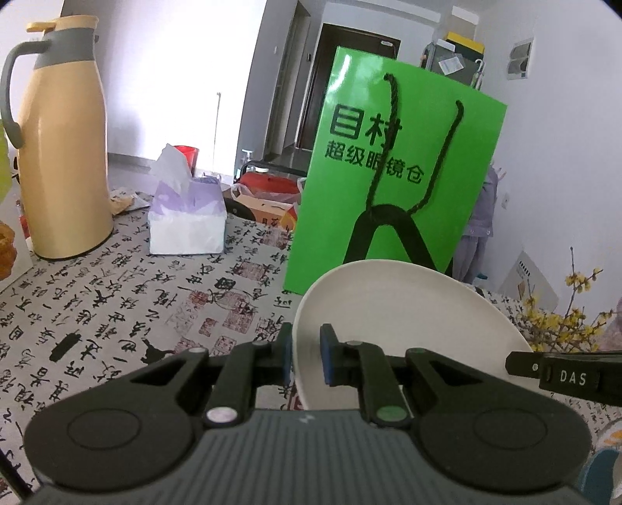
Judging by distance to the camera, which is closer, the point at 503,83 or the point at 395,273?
the point at 395,273

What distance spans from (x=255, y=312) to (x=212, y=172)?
9.051 ft

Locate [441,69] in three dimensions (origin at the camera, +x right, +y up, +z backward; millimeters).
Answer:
(1322, 1879, -2208)

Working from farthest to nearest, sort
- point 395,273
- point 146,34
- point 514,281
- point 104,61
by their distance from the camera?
point 104,61 > point 146,34 > point 514,281 > point 395,273

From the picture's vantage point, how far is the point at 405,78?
0.745 feet

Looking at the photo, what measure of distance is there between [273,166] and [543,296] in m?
1.478

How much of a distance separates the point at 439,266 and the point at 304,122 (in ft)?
15.560

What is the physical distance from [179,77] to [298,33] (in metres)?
1.922

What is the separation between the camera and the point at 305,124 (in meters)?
4.490

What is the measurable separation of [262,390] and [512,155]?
2102mm

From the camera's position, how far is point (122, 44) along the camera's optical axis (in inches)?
81.62

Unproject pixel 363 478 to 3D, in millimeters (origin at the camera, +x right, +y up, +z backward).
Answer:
(10, -39, -39)

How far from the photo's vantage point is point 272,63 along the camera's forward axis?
2.579m

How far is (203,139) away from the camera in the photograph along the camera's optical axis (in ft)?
8.479

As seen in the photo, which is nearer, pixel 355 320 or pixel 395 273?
pixel 355 320

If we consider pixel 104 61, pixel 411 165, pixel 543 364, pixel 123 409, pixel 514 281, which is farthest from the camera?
pixel 104 61

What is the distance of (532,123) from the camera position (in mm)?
1285

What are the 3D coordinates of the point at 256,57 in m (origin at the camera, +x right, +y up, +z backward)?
(-0.474, 1.849, -2.173)

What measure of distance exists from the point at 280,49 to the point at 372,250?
327.6 centimetres

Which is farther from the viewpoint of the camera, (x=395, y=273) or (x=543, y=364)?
(x=395, y=273)

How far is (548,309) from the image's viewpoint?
3.081ft

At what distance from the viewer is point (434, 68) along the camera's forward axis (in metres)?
2.228

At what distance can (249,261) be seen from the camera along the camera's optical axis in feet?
1.310
